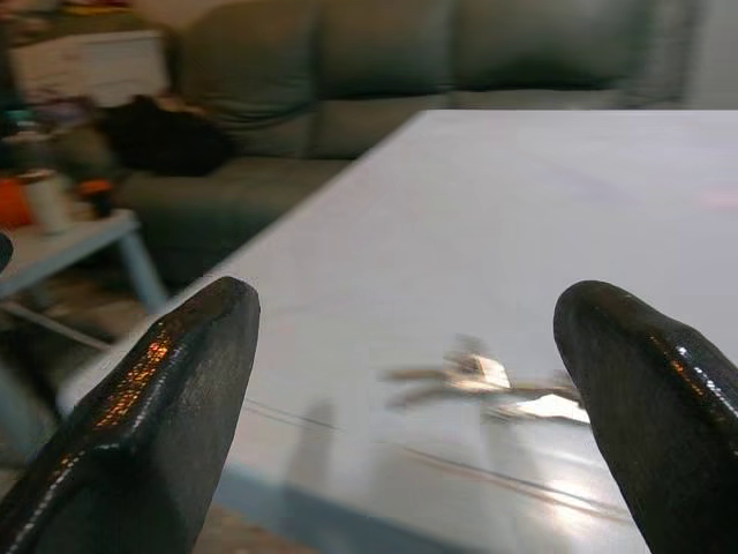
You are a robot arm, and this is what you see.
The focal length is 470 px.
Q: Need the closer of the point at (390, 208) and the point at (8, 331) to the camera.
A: the point at (390, 208)
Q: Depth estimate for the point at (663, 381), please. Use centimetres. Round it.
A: 7cm
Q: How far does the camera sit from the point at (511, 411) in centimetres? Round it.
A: 22cm
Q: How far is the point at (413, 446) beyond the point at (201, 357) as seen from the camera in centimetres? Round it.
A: 14cm
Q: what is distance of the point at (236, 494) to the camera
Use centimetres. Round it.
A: 20cm
